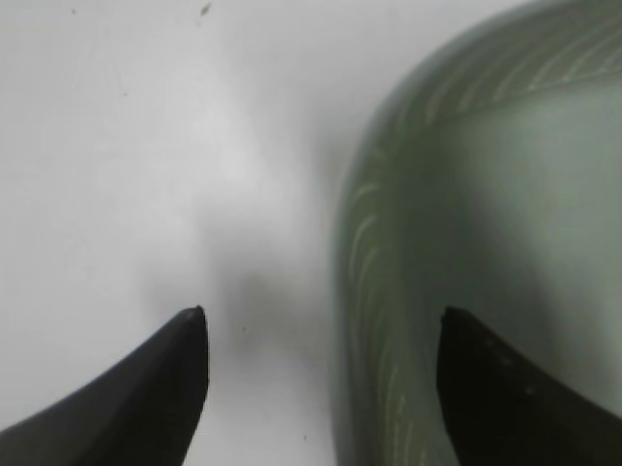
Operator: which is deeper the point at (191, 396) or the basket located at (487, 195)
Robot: My answer is the basket located at (487, 195).
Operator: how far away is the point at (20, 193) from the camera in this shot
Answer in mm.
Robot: 173 millimetres or so.
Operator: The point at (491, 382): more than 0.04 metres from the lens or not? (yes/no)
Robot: yes
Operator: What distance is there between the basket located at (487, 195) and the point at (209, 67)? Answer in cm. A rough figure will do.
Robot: The distance is about 11 centimetres.
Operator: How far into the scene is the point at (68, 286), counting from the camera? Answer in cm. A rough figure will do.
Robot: Somewhere near 18 centimetres.
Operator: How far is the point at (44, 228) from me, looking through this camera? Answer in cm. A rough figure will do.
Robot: Approximately 18 centimetres.
